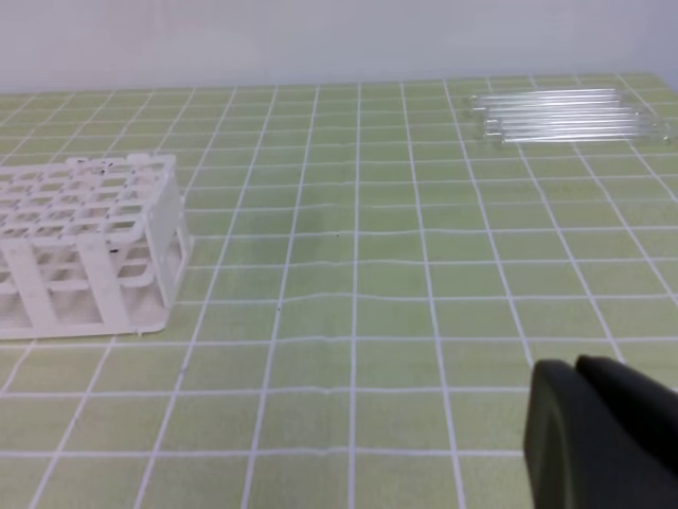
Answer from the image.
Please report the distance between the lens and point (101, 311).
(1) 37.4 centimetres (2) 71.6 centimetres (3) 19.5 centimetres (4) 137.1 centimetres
1
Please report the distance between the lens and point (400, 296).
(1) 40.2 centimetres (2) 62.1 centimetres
1
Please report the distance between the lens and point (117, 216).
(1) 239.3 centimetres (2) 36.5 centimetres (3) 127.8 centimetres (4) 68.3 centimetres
2
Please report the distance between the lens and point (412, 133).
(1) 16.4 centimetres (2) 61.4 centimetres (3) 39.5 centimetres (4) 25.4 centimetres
2
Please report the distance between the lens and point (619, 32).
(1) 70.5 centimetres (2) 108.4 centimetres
1
